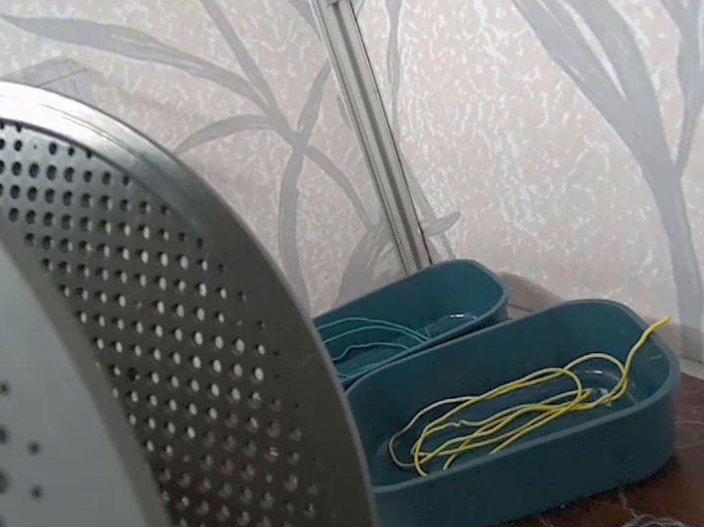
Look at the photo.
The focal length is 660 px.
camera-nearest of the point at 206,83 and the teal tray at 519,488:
The teal tray at 519,488.
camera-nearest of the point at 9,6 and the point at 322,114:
The point at 9,6.
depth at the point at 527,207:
26.8 inches.
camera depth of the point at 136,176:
5.1 inches.
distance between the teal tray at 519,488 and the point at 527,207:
12.7 inches.
